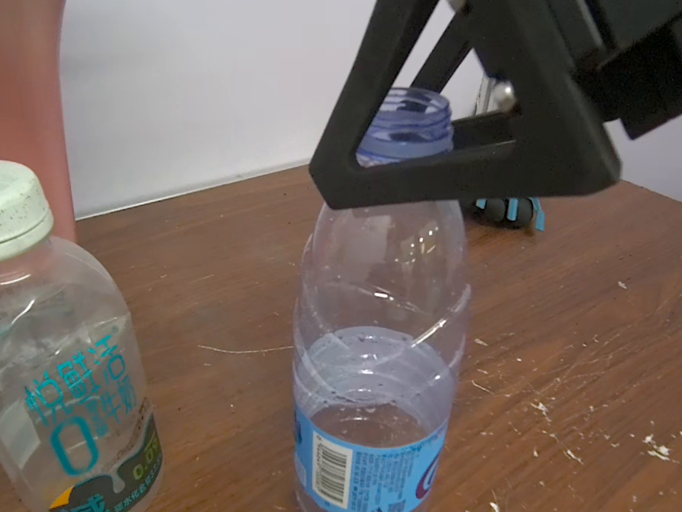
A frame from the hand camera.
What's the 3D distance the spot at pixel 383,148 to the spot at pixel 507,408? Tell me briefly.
Roughly 9.2 inches.

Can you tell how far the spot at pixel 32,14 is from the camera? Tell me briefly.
Depth: 9.2 inches.

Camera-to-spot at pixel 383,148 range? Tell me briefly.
About 5.8 inches from the camera.

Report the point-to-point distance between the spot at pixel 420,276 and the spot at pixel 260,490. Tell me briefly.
Roughly 6.4 inches.

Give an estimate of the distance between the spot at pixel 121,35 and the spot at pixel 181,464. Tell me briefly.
Just about 15.5 inches.

